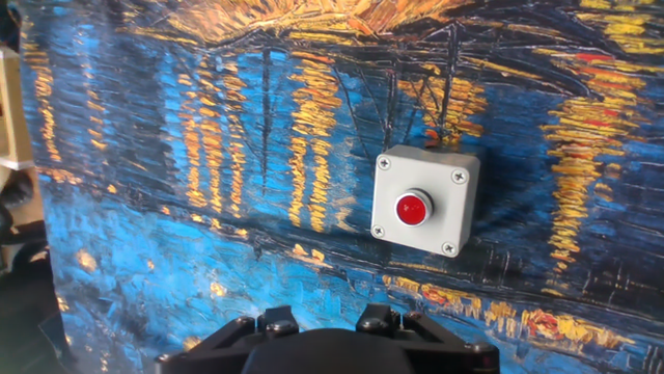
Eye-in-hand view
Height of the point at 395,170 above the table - 8.4cm
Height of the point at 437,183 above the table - 8.2cm
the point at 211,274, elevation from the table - 0.0cm
